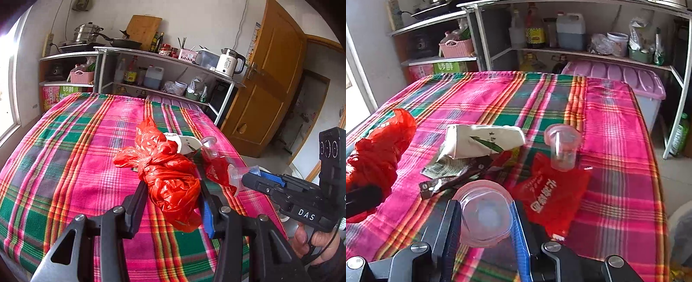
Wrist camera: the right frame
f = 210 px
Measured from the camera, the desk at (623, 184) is 22.3 centimeters away.
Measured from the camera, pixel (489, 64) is 110.1 centimeters away.
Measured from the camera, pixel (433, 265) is 6.6 centimeters away.
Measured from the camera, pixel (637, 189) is 21.5 centimeters away.
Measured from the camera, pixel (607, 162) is 25.6 centimeters away.
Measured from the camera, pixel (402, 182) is 25.0 centimeters away.
